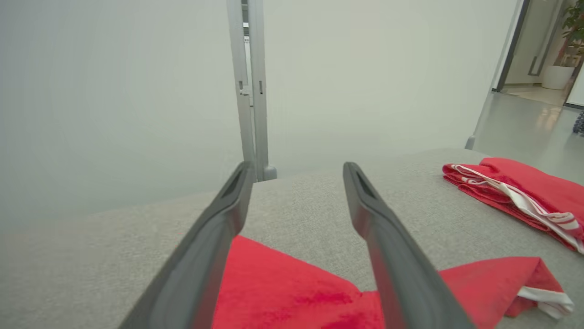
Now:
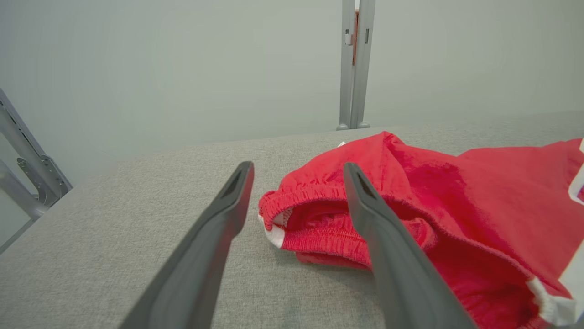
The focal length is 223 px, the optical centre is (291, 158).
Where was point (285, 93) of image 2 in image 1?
[181, 142]
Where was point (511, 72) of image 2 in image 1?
[388, 116]
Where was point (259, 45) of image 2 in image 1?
[144, 94]
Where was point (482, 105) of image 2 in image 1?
[370, 144]
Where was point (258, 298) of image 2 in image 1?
out of view
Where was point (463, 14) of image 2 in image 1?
[343, 70]
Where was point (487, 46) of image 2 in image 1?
[366, 96]
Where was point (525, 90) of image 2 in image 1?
[401, 130]
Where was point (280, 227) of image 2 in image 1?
out of view
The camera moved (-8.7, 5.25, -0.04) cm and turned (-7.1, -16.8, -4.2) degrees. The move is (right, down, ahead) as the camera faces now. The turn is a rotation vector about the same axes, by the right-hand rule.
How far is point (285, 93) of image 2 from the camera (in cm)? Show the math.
Same point in image 1: (181, 142)
Lens distortion: small
With the camera's turn undone = (181, 142) rotated by (7.1, 16.8, 4.2) degrees = (255, 111)
Shift in x = 255 − 285 = -30 px
Pixels from centre = 255 − 291 = -36 px
Depth = (focal length × move right − pixels from centre × move ahead) / shift = (223 × (-8.7) − (-36) × (-0.04)) / (-30) = (-1940.1 − 1.44) / (-30) = -1941.54 / (-30) = 64.7 cm
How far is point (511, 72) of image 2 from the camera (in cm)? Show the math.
Same point in image 1: (388, 116)
Lens distortion: too large to triangulate
Estimated depth ≈ 63.3 cm
